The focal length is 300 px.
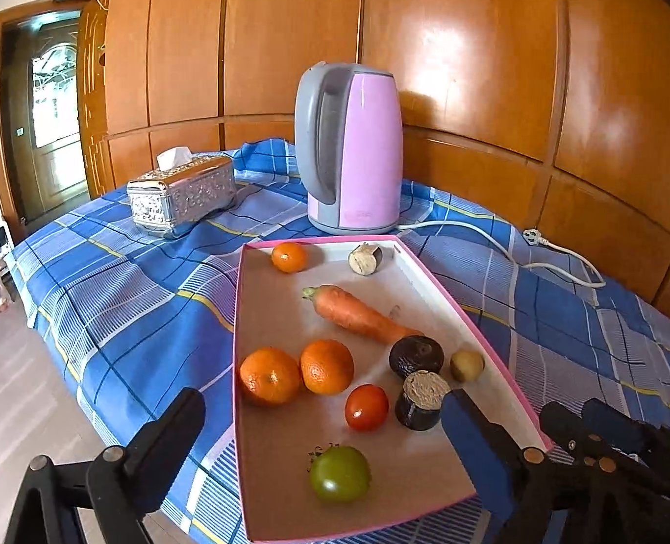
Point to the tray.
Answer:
(239, 334)

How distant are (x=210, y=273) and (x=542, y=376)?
0.352 m

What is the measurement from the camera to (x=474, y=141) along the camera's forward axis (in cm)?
48.4

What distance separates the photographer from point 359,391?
0.578 ft

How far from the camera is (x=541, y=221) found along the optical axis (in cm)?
48.1

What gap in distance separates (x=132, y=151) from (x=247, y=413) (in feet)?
3.873

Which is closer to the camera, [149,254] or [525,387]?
[525,387]

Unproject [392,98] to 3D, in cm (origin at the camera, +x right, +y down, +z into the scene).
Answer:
(7.8, -23.4, 35.2)

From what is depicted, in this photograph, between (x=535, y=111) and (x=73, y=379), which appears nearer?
(x=73, y=379)

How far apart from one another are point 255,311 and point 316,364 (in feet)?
0.352

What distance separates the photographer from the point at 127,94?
0.786 m

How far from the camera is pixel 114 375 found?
0.195 meters

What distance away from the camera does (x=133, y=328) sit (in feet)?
0.787

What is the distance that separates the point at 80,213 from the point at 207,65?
508mm

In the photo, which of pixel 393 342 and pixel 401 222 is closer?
pixel 393 342

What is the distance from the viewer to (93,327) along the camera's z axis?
233 mm

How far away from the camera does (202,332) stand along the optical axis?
0.235 m

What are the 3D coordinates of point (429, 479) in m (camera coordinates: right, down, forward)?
(0.060, 0.124, 0.146)
